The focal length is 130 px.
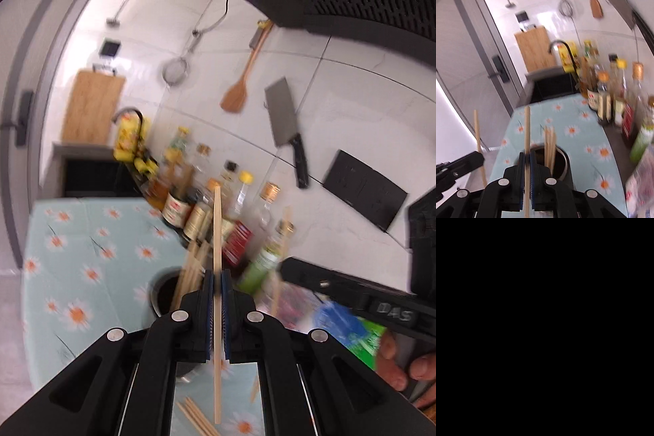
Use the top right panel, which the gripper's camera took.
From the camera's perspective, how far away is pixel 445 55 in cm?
100.4

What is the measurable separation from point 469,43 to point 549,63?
768 mm

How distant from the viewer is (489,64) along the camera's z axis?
110.7 centimetres

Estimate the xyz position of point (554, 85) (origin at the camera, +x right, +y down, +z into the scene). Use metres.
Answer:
(0.084, -0.197, 1.097)

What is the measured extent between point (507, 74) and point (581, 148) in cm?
98.8

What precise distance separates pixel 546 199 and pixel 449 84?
1.590 m

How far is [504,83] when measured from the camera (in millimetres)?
1220

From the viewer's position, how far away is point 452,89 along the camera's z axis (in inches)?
48.54

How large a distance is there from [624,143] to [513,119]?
1.734 ft

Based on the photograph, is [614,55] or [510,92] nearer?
[614,55]

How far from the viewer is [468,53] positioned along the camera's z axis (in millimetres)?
1035

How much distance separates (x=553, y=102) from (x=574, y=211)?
26.03 inches

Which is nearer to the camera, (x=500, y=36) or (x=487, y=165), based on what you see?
(x=500, y=36)

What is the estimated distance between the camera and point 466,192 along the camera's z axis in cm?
5.5

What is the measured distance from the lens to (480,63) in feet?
3.605

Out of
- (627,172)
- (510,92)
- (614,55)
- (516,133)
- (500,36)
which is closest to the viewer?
(627,172)

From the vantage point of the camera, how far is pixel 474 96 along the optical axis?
51.11 inches

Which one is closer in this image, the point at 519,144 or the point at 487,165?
the point at 519,144

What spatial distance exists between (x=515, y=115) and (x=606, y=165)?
0.521 metres

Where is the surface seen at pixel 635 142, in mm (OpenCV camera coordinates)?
(253, 81, 292)

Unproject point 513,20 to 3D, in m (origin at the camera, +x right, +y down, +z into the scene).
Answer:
(-0.216, -0.723, 0.879)

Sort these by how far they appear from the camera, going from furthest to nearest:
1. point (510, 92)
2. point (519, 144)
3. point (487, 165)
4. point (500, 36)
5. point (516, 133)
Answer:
point (487, 165)
point (510, 92)
point (500, 36)
point (516, 133)
point (519, 144)

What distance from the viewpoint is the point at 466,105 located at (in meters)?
1.359
